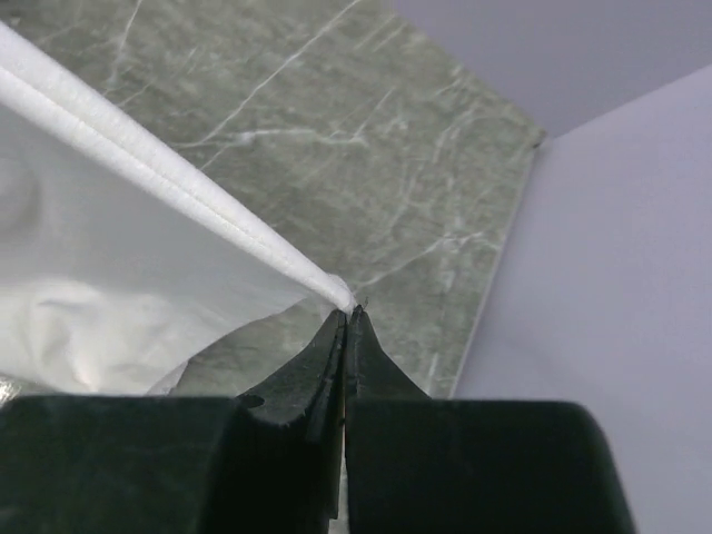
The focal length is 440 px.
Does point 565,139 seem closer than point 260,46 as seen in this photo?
No

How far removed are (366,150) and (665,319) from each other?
1.210 feet

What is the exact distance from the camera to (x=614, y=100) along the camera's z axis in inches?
22.69

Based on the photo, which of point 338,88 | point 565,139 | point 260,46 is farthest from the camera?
point 565,139

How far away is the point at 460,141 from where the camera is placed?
24.13 inches

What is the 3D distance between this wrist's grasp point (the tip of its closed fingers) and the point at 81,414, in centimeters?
11.7

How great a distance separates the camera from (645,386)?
1.237 ft

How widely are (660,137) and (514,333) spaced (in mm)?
281

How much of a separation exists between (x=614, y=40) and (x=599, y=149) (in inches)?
5.21

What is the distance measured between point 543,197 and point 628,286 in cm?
22.7

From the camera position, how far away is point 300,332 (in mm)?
494

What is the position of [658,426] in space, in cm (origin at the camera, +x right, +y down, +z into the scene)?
(23.9, 13.2, 35.3)

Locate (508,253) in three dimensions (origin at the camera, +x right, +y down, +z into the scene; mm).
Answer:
(208, -17, 631)

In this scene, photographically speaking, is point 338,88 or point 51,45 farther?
point 338,88

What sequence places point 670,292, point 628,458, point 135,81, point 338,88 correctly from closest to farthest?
point 628,458, point 670,292, point 135,81, point 338,88

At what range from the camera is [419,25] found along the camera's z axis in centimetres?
59.7

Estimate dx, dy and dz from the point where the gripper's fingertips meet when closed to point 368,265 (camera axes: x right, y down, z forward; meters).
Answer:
(0.010, -0.018, 0.388)

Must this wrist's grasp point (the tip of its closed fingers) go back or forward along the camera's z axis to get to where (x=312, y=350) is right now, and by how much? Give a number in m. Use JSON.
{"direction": "back", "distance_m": 0.045}

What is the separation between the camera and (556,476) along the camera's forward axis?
30 millimetres

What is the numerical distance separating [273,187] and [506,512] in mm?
495

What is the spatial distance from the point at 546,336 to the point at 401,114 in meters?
0.334

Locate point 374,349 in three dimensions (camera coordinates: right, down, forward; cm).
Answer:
(0.2, 2.0, 10.6)

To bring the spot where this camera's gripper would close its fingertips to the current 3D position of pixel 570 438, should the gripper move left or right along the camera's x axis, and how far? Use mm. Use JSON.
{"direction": "right", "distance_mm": 20}

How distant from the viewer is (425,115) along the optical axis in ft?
1.949

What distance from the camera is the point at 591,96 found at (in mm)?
585

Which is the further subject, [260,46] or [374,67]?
[374,67]

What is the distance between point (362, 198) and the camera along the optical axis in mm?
543
